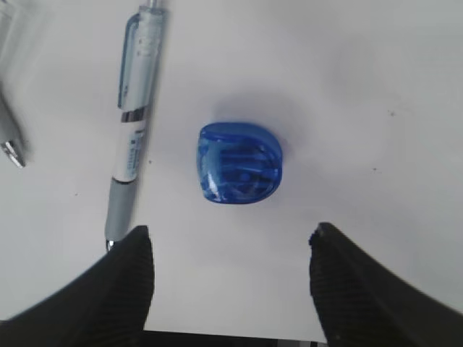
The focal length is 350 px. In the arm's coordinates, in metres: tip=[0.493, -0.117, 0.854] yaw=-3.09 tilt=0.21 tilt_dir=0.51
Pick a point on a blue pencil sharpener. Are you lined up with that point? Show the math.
Blue pencil sharpener: at (240, 155)
Going straight down, the gripper lands at: (246, 167)
Error right in the image ~ -0.003 m
Error up in the image ~ 0.006 m
Image right, in the arm's axes = (cos(yaw), sin(yaw)) = (cos(-3.09), sin(-3.09)) = (-0.999, -0.052)
Image up, in the arm's axes = (-sin(yaw), cos(yaw)) = (0.052, -0.999)
Move = error right * image right + error up * image up = -0.003 * (-0.999, -0.052) + 0.006 * (0.052, -0.999) = (0.003, -0.006) m
Goal = tip + move = (0.493, -0.117) + (0.003, -0.006) = (0.496, -0.123) m
Distance to move = sqrt(0.003**2 + (-0.006)**2) = 0.007 m
Lined up (within 0.02 m)? 0.007 < 0.02, so yes
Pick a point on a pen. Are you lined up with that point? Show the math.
Pen: at (143, 30)
Going straight down, the gripper lands at: (246, 167)
Error right in the image ~ -0.047 m
Error up in the image ~ 0.055 m
Image right, in the arm's axes = (cos(yaw), sin(yaw)) = (cos(-3.09), sin(-3.09)) = (-0.999, -0.052)
Image up, in the arm's axes = (-sin(yaw), cos(yaw)) = (0.052, -0.999)
Move = error right * image right + error up * image up = -0.047 * (-0.999, -0.052) + 0.055 * (0.052, -0.999) = (0.050, -0.053) m
Goal = tip + move = (0.493, -0.117) + (0.050, -0.053) = (0.543, -0.170) m
Distance to move = sqrt(0.050**2 + (-0.053)**2) = 0.073 m
Lined up (within 0.02 m)? 0.073 >= 0.02, so no
